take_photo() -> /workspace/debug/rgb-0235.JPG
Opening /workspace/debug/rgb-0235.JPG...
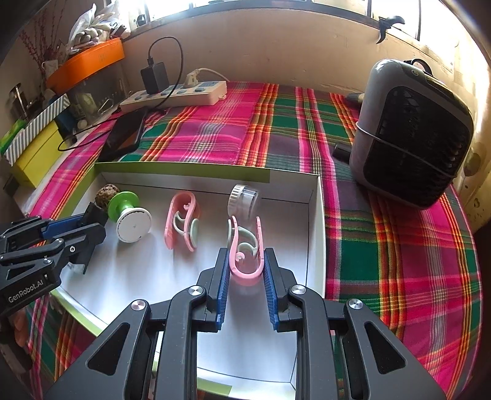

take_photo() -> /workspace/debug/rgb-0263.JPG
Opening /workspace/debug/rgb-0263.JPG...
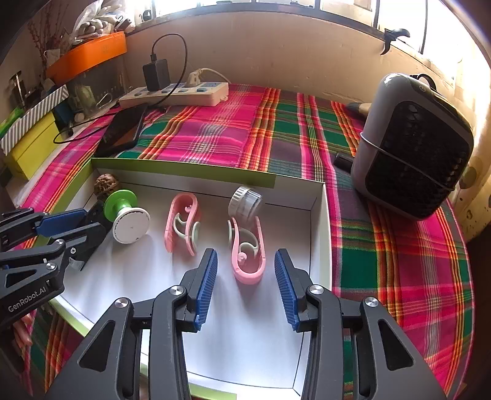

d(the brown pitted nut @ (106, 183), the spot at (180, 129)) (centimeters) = 14
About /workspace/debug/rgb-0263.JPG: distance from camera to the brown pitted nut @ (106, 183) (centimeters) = 14
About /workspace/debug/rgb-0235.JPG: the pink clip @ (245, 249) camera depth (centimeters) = 12
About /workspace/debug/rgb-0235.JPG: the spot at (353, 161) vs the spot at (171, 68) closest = spot at (353, 161)
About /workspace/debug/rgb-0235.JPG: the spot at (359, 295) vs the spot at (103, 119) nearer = spot at (359, 295)
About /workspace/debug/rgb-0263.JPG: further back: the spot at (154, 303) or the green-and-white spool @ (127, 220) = green-and-white spool @ (127, 220)
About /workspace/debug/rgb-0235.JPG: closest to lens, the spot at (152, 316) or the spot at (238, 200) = spot at (152, 316)
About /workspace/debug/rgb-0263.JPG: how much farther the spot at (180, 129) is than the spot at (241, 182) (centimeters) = 9
